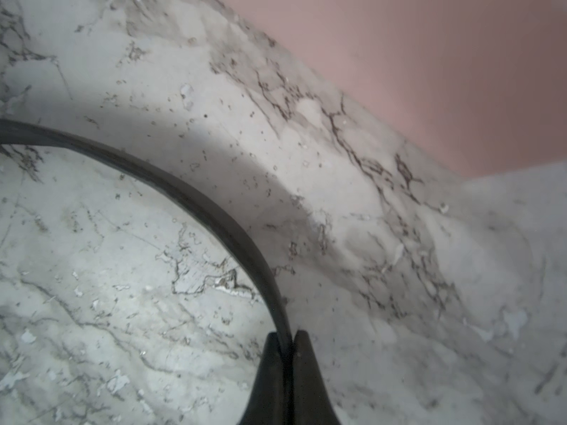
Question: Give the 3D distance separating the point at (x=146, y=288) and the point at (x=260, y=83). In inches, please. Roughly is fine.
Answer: Approximately 4 inches.

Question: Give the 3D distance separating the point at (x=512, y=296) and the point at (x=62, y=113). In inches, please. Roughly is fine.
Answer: Approximately 9 inches.

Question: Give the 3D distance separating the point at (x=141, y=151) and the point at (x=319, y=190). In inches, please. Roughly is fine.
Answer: Approximately 3 inches.

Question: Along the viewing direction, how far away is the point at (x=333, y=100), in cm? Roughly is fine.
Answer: Its depth is about 12 centimetres.

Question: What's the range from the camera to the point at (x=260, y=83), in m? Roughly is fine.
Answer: It's roughly 0.12 metres from the lens.

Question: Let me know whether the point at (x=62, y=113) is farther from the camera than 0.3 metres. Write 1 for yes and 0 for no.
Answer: 0

